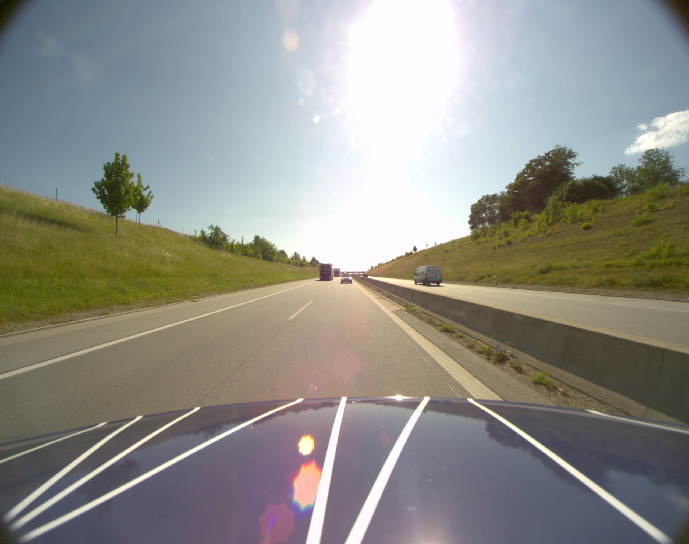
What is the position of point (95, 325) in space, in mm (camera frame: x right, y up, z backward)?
(-9174, -1984, -8964)

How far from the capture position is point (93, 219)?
23.4 meters

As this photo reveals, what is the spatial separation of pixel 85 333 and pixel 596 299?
23390mm

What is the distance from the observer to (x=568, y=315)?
9044 mm

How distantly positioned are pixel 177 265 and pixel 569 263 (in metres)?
37.0

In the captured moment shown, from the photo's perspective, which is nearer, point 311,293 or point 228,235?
point 311,293

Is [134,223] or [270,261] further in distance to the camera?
[270,261]

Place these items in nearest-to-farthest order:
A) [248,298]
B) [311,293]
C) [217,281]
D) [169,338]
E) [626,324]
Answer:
[169,338] < [626,324] < [248,298] < [311,293] < [217,281]

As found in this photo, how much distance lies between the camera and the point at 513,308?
1100 centimetres

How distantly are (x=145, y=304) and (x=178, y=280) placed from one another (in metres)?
6.89

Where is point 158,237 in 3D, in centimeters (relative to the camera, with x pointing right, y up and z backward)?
(-2204, 405, -2897)

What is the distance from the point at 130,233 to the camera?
24.6 metres

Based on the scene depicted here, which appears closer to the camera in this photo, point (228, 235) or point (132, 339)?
point (132, 339)

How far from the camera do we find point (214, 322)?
29.3ft

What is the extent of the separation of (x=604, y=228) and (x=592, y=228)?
2.34 m

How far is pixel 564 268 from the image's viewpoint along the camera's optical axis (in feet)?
78.0

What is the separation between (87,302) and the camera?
36.4 ft

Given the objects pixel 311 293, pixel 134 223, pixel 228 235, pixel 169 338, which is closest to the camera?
pixel 169 338

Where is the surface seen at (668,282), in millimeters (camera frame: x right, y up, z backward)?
(19320, -618, -14601)

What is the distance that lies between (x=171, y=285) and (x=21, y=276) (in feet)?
24.4

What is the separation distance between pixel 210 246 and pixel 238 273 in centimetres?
1249

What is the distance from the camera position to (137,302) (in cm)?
1307

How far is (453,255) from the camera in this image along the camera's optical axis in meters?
68.2
